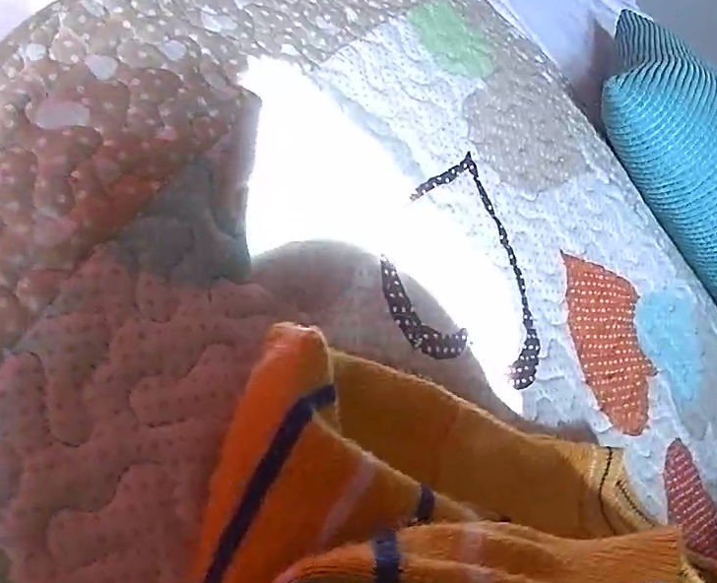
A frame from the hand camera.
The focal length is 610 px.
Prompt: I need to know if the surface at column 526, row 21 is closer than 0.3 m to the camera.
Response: No

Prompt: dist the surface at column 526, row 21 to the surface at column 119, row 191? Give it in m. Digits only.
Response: 0.500

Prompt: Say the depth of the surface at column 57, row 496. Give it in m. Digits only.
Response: 0.135

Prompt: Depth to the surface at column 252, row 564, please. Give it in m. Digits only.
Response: 0.130

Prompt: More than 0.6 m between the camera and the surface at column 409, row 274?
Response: No

